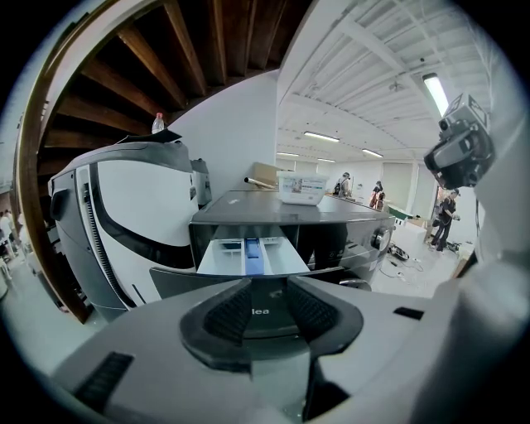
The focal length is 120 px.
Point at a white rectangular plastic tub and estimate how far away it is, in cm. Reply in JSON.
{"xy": [301, 188], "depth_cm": 37.1}
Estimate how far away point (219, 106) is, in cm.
119.5
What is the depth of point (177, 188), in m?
0.387
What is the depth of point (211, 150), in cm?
134.4
